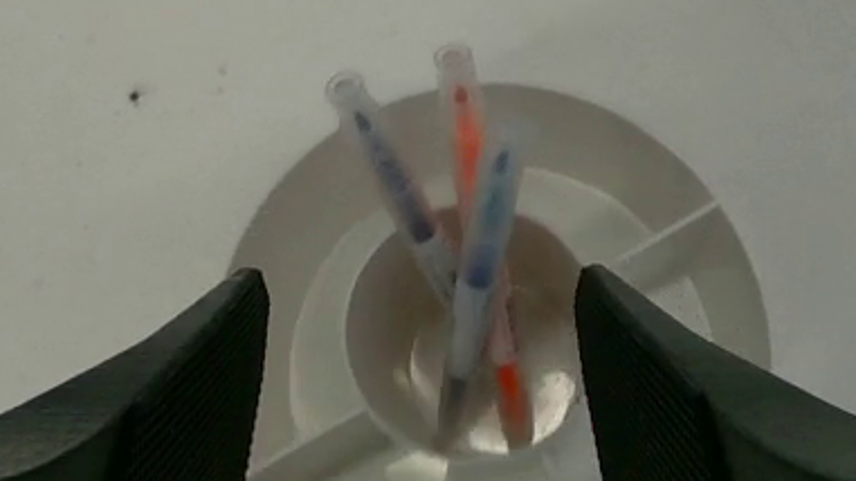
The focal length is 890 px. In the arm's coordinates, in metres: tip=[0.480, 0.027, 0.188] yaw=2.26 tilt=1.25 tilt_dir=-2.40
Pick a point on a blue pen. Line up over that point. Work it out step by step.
Blue pen: pixel (362, 113)
Spot straight below the gripper: (473, 342)
Offset right in the picture ≈ -0.032 m
Offset up in the picture ≈ 0.068 m
Picture right, in the arm's axes = (cos(yaw), sin(yaw)) = (cos(2.26), sin(2.26)) = (-0.636, 0.772)
Picture up, in the arm's axes = (-sin(yaw), cos(yaw)) = (-0.772, -0.636)
Move = offset right × picture right + offset up × picture up = -0.032 × (-0.636, 0.772) + 0.068 × (-0.772, -0.636) = (-0.032, -0.068) m
Goal = tip + move = (0.480, 0.027) + (-0.032, -0.068) = (0.448, -0.041) m
Length of the move = √((-0.032)² + (-0.068)²) = 0.075 m
Already lined up (within 0.02 m)? 0.075 ≥ 0.02, so no
